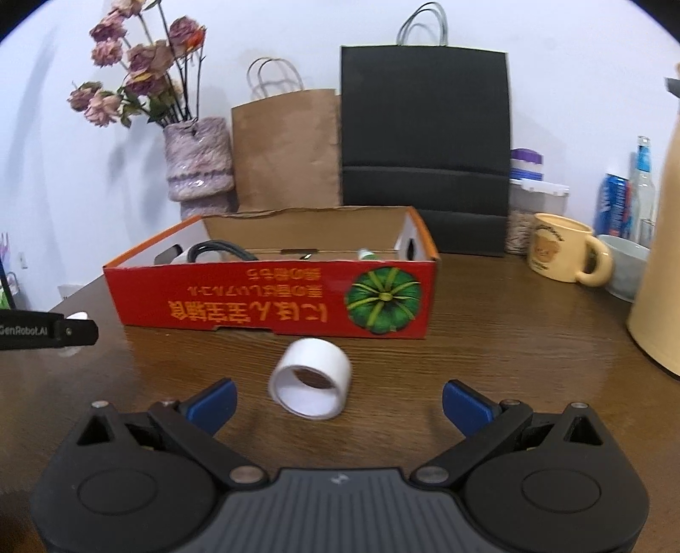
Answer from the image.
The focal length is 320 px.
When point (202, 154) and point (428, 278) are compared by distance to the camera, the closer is point (428, 278).
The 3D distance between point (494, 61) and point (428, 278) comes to 0.376 metres.
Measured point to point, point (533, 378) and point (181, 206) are 0.607 metres apart.
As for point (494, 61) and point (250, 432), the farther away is point (494, 61).
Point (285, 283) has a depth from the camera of 0.246 metres.
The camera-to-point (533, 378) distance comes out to 0.207 metres.
